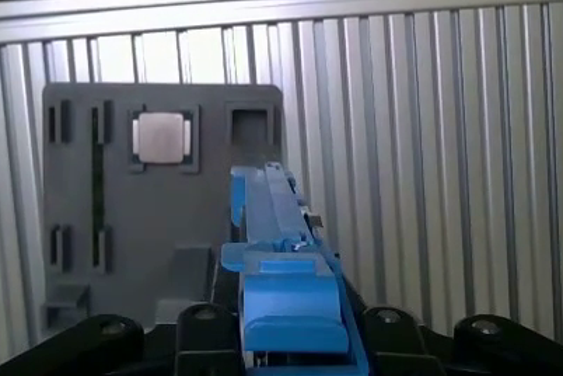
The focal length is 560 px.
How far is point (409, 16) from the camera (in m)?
0.486
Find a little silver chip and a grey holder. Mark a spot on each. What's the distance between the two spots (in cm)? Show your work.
Little silver chip: at (161, 138), depth ≈ 46.8 cm
Grey holder: at (87, 229), depth ≈ 47.9 cm
Difference in the image plane ≈ 10.3 cm
Depth difference = 47.9 - 46.8 = 1.1 cm
Straight-line distance = √(difference in the image plane² + depth difference²) = √(10.3² + 1.1²) = 10.4 cm
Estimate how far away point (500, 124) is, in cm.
48.5
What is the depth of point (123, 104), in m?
0.478
